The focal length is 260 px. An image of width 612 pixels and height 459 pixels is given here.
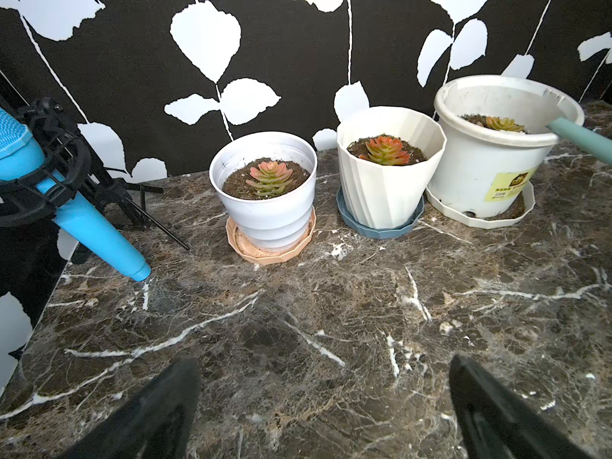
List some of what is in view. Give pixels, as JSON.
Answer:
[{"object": "yellow-green succulent", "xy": [501, 123]}]

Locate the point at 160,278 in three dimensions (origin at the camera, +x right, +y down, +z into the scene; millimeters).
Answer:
(-201, 63, 377)

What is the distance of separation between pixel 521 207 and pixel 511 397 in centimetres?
42.6

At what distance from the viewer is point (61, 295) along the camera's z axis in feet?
1.23

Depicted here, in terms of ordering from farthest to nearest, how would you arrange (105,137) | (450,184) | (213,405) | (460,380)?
(105,137), (450,184), (213,405), (460,380)

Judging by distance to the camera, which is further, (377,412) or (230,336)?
(230,336)

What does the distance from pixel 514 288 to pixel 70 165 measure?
499mm

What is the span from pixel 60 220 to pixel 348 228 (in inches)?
13.18

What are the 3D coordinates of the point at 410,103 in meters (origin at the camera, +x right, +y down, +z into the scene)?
(0.224, -0.253, 0.528)

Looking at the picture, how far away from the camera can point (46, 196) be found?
23.8cm

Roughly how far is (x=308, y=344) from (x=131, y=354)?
20.4cm

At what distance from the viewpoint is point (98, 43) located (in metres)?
0.38

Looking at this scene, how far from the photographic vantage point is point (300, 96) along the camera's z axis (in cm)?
48.1

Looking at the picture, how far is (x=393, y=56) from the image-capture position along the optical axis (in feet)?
1.50

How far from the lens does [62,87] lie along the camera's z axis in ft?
1.36

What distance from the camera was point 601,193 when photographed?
38.5 cm

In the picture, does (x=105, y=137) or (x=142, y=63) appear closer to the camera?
(x=142, y=63)

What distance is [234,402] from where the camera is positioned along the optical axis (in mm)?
271
